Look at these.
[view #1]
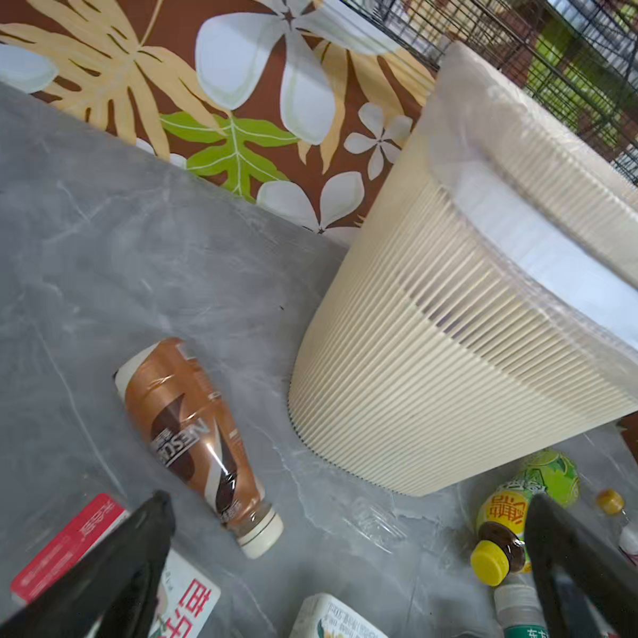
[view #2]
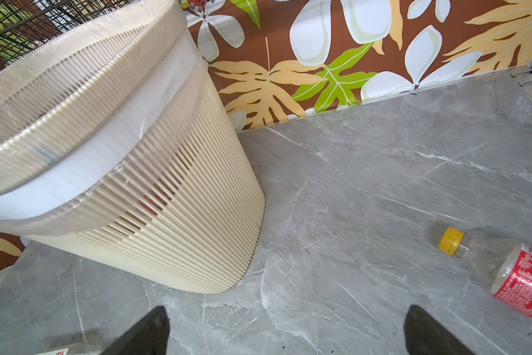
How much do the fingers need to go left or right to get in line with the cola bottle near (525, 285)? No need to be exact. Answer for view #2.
right: 23 cm

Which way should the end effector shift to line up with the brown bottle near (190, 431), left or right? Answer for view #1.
left

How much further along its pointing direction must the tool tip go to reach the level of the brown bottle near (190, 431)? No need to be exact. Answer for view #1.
~13 cm

